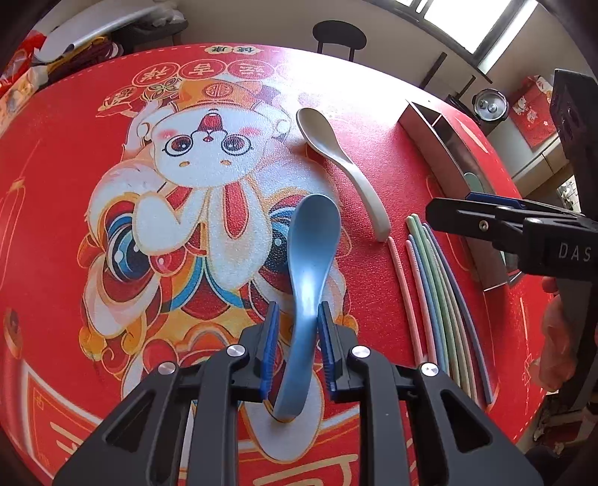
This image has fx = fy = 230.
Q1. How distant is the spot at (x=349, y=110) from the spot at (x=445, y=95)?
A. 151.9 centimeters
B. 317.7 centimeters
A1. A

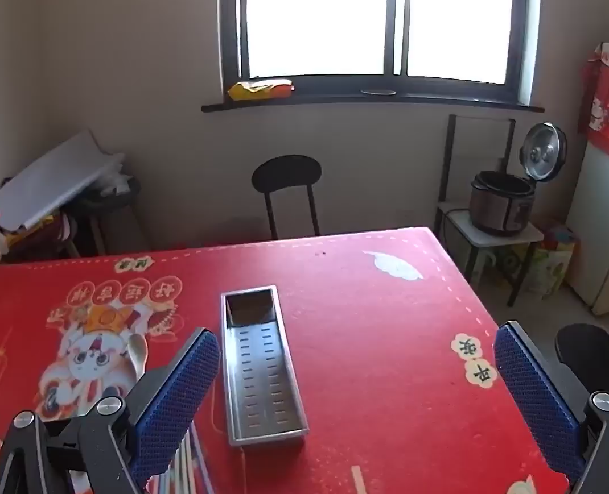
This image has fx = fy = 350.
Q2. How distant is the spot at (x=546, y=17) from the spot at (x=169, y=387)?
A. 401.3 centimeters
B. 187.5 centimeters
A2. B

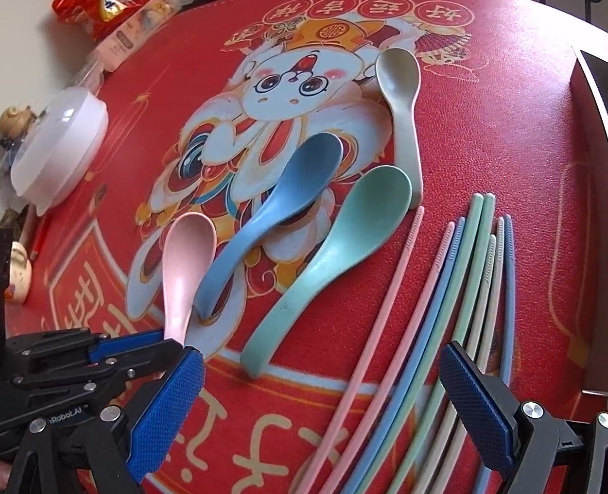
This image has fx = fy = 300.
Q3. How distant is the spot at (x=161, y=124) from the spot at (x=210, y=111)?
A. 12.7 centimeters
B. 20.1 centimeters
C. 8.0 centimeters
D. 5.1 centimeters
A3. C

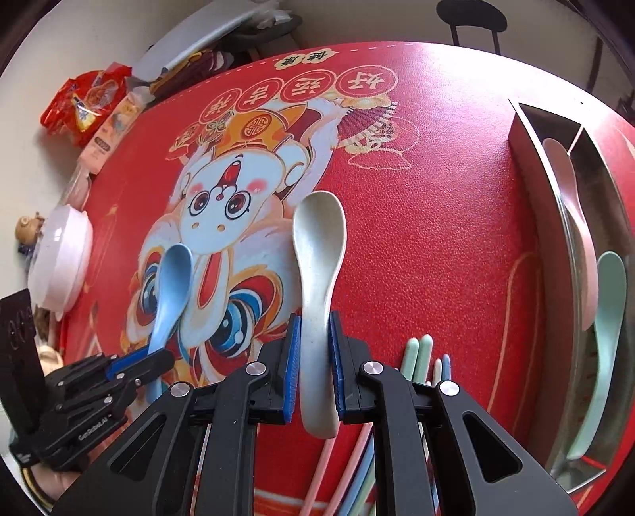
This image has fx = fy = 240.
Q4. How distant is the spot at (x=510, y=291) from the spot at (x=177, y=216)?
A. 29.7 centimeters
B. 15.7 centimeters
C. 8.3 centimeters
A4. A

